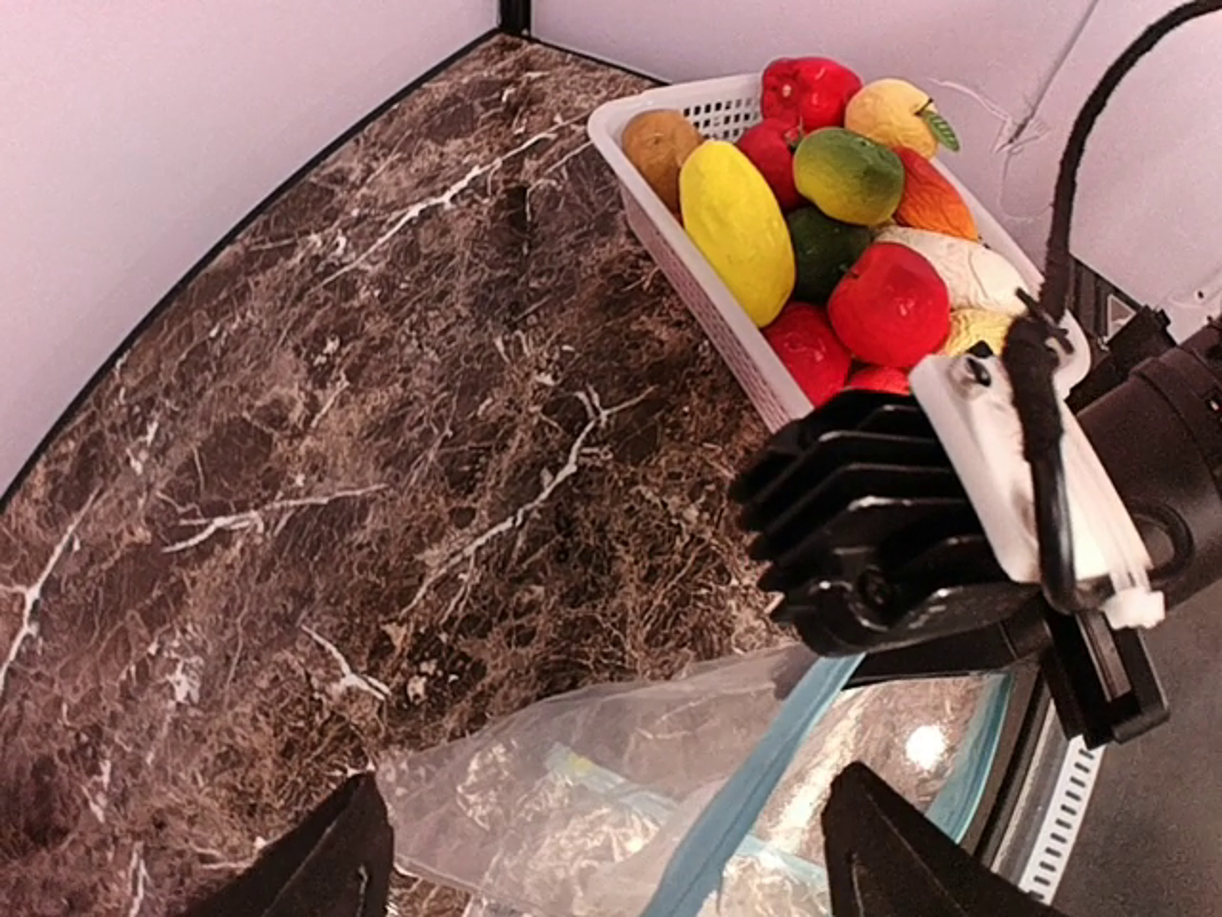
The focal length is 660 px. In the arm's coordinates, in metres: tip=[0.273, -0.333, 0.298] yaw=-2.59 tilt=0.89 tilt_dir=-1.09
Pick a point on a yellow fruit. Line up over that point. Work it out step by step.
Yellow fruit: at (736, 228)
Where the gripper would land: (566, 778)
Gap right in the image ≈ 0.093 m
Gap up in the image ≈ 0.288 m
Image right, in the arm's axes = (cos(yaw), sin(yaw)) = (cos(-2.59), sin(-2.59)) = (-0.852, -0.524)
Image up, in the arm's axes = (-sin(yaw), cos(yaw)) = (0.524, -0.852)
Move = gap right × image right + gap up × image up = 0.093 × (-0.852, -0.524) + 0.288 × (0.524, -0.852) = (0.072, -0.294) m
Goal = tip + move = (0.273, -0.333) + (0.072, -0.294) = (0.345, -0.627) m
Length of the move = √(0.072² + (-0.294)²) = 0.303 m
Already lined up (within 0.02 m)? 0.303 ≥ 0.02, so no
